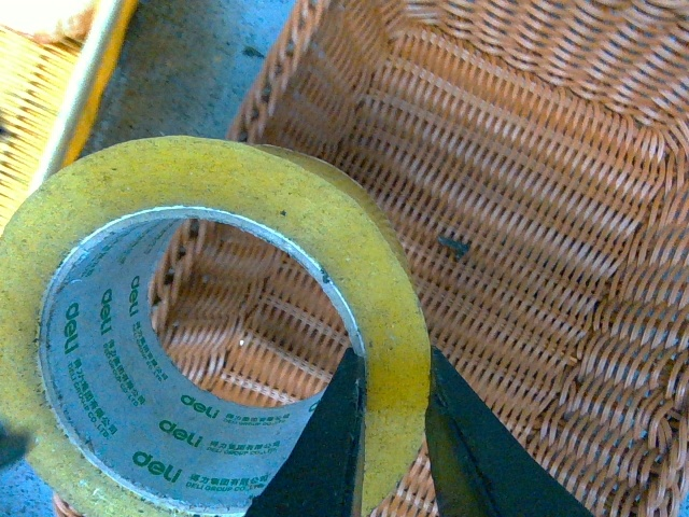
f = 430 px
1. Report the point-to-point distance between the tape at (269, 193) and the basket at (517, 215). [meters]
~0.179m
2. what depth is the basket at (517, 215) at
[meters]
~0.231m
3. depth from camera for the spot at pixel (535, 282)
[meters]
~0.229m
